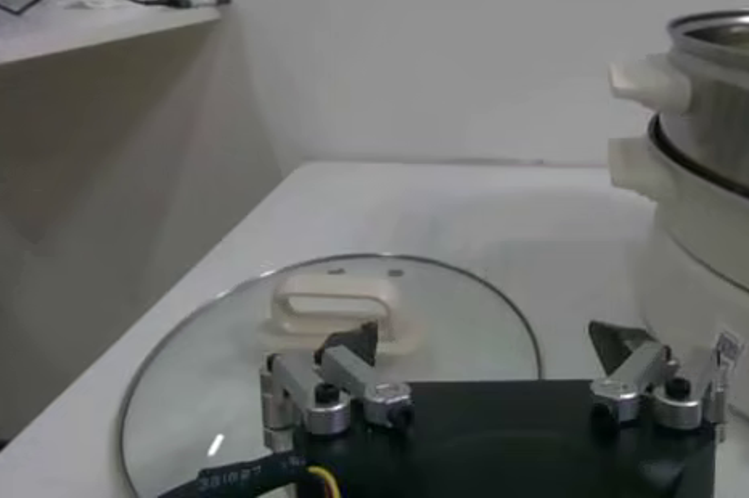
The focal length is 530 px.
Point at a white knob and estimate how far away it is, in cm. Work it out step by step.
Location: (648, 82)
Edges: (611, 83), (688, 83)
Size in pixels = 688 - 611 = 77 px
Physical size ≈ 4.5 cm
Depth = focal length · physical size / size in pixels = 530 · 4.5 / 77 = 31.0 cm
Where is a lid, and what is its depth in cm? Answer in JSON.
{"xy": [190, 408], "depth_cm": 35.1}
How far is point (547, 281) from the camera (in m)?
0.48
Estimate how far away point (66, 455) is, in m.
0.32
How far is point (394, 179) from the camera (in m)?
0.70
